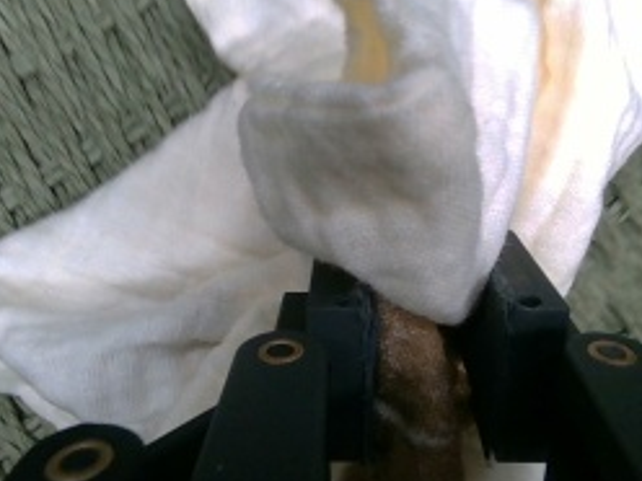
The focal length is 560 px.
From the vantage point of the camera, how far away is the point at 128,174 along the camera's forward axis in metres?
0.114

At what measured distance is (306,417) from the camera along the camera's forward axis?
0.201ft

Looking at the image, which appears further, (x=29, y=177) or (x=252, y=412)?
(x=29, y=177)

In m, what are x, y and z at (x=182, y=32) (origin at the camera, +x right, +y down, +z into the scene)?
(-0.033, -0.050, 0.136)

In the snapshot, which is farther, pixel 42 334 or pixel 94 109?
pixel 94 109

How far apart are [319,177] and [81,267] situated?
0.053m

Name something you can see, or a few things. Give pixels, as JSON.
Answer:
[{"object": "cloth", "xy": [397, 151]}]

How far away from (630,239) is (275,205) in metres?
0.089

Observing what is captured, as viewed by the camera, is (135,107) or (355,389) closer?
(355,389)

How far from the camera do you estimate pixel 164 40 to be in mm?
136

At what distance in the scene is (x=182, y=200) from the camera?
11.1cm

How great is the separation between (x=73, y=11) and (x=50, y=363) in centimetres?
8.5

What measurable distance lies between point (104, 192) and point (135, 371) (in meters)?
0.036

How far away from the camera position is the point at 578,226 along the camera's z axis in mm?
99

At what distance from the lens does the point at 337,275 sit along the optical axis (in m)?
0.089

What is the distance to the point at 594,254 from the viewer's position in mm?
128

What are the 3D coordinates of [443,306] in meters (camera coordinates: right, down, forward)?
(0.019, 0.010, 0.086)

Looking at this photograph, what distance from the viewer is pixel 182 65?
0.136 m
